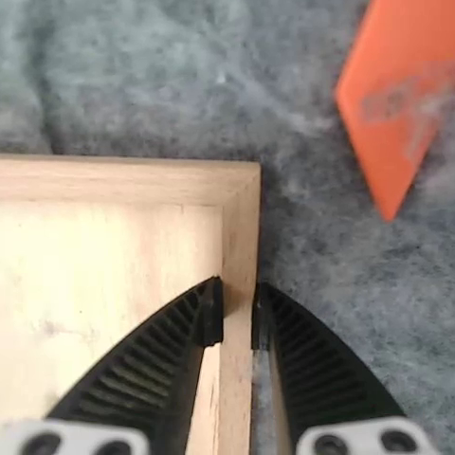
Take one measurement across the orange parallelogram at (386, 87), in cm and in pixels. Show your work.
Physical size ≈ 2.6 cm
Endpoints: (343, 67), (442, 114)
Size in the image = √((442 - 343)² + (114 - 67)²) = 110 px
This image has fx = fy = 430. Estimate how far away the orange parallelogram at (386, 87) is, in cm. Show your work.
Distance = focal length · physical size / size in the image = 430 · 2.6 / 110 = 10.2 cm
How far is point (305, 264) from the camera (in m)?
0.123
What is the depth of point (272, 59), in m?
0.104
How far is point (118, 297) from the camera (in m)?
0.124
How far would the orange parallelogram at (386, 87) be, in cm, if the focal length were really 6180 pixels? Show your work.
Distance = focal length · physical size / size in the image = 6180 · 2.6 / 110 = 146.1 cm
